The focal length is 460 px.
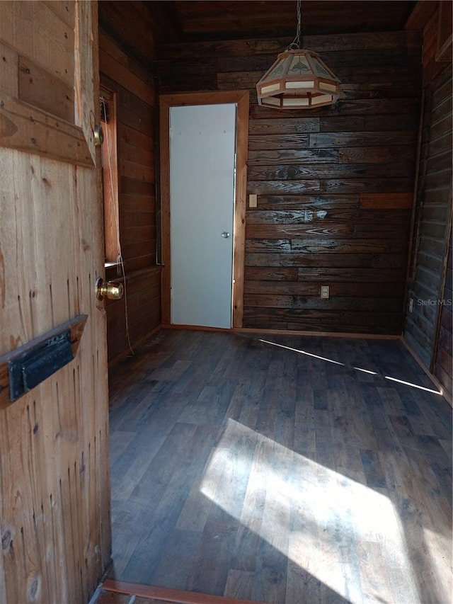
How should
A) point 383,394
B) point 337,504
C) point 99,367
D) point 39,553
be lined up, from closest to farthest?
point 39,553, point 99,367, point 337,504, point 383,394

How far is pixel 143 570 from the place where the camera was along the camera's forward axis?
5.04ft

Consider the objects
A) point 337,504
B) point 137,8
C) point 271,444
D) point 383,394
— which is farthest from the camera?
point 137,8

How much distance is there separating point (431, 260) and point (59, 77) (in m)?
3.20

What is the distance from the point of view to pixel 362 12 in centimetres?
390

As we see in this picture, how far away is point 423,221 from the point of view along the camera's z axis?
393cm

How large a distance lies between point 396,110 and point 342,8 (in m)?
0.95

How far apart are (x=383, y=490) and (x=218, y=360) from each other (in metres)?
1.91

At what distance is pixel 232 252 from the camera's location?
4.45m

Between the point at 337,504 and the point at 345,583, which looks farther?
the point at 337,504

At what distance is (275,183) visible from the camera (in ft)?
14.1

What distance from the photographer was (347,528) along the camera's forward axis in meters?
1.76

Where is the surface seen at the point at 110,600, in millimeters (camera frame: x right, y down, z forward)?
(-351, 897, 1398)

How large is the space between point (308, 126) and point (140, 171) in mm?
1550

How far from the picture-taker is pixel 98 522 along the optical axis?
4.67ft

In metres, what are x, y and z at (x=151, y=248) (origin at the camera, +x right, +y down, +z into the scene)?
(-0.72, -0.52, 4.46)

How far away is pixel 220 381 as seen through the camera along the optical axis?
129 inches

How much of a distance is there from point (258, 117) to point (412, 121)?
4.42 feet

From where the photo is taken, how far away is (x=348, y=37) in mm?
3996

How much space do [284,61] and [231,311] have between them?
2.45 meters

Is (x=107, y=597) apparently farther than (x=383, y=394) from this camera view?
No

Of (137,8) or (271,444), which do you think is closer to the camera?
(271,444)

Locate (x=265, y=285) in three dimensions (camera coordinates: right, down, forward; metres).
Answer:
(0.38, -0.16, 4.49)
